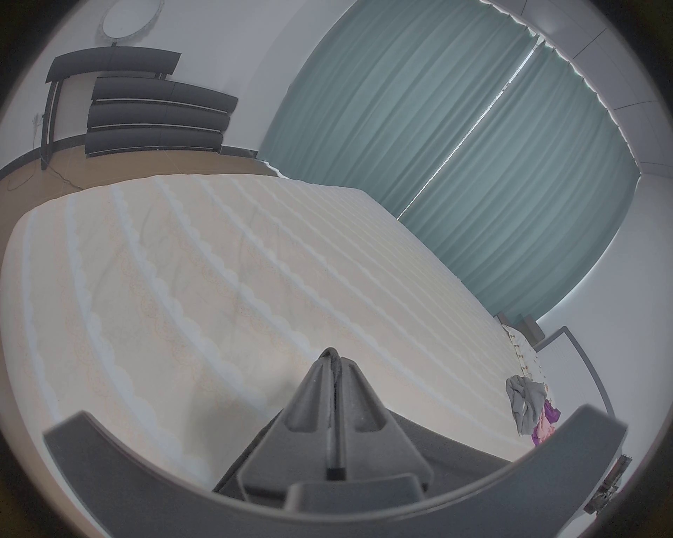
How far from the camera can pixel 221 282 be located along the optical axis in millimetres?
192

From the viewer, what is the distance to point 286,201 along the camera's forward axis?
427 mm

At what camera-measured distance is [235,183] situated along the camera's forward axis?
0.345 m

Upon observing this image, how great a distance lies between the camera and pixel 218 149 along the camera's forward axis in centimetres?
140.8

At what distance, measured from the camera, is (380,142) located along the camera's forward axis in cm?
130.3

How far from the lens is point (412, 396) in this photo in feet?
0.738

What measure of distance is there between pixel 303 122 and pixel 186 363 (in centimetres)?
204.2

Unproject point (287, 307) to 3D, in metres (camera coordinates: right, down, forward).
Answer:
(-0.061, 0.049, 0.222)

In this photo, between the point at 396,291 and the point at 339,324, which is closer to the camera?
the point at 339,324

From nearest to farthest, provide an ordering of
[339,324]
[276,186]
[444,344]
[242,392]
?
[242,392] < [339,324] < [444,344] < [276,186]

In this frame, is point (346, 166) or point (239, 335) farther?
point (346, 166)

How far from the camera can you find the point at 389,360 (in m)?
0.254

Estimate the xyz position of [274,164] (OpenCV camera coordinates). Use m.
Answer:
(-0.700, -1.172, 1.824)

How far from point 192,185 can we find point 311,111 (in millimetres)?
1768

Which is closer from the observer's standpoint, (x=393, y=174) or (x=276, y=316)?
(x=276, y=316)

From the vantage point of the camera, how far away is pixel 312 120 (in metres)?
1.435

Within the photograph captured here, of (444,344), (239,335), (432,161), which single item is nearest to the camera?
(239,335)

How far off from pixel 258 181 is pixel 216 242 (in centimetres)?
27.5

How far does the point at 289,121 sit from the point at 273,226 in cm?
189.3

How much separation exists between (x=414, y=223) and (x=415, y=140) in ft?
2.226

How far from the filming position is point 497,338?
0.764 metres

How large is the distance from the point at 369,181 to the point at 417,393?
155.8cm

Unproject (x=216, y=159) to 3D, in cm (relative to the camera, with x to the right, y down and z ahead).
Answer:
(-112.1, -102.6, 135.5)
